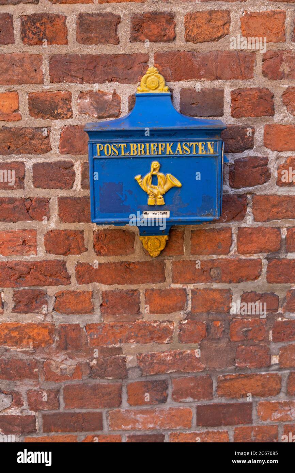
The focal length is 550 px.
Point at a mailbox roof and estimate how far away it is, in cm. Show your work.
Pixel: (155, 116)
Endpoints: (85, 126), (220, 120)
Span in pixels = sqrt((220 - 85)^2 + (126 - 120)^2) = 135 px
Real span: about 34.3 cm
Distance from the camera = focal length * real span / span in pixels = 550 * 34.3 / 135 = 139.7 cm
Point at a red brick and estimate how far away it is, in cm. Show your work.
Pixel: (97, 67)
Endpoints: (49, 68), (148, 66)
Span in pixels = sqrt((148 - 49)^2 + (68 - 66)^2) = 99 px
Real span: about 26.6 cm
Distance from the camera = focal length * real span / span in pixels = 550 * 26.6 / 99 = 147.8 cm
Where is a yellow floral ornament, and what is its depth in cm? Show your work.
Pixel: (152, 82)
Endpoints: (137, 87), (164, 80)
Span in pixels = sqrt((164 - 137)^2 + (87 - 80)^2) = 28 px
Real span: about 7.5 cm
Distance from the camera = focal length * real span / span in pixels = 550 * 7.5 / 28 = 147.3 cm
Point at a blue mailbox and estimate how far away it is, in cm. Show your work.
Pixel: (155, 166)
Endpoints: (152, 256), (156, 70)
Span in pixels = sqrt((156 - 152)^2 + (256 - 70)^2) = 186 px
Real span: about 46.7 cm
Distance from the camera = focal length * real span / span in pixels = 550 * 46.7 / 186 = 138.1 cm
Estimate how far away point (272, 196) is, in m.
1.55
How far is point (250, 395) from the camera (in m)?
1.62
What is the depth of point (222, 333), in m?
1.60
